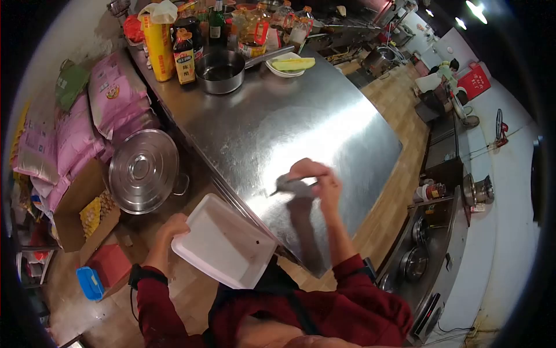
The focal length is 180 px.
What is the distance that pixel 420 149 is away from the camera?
2075 mm

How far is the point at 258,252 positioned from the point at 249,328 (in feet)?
1.513

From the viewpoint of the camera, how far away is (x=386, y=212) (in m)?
1.586

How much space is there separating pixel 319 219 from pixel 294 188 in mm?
121

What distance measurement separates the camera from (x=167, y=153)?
76.0 cm

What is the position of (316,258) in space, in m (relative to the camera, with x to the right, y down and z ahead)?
(0.127, 0.227, 0.475)

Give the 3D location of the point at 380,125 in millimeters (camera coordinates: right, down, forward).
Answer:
(522, -271, 725)

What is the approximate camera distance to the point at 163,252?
1.241ft

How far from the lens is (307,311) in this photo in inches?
7.85

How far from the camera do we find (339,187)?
0.421 m

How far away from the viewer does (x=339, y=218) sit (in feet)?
1.320

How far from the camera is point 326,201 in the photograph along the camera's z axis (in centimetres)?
41.2

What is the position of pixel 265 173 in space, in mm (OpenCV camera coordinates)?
(-24, -22, 516)

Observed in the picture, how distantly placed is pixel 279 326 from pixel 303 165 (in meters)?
0.370

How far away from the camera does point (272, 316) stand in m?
0.210
